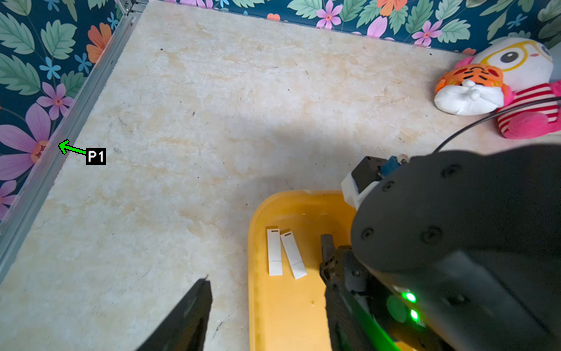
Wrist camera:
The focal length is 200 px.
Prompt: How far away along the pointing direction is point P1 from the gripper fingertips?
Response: About 9.7 inches along the axis.

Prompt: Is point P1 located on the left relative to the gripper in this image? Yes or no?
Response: Yes

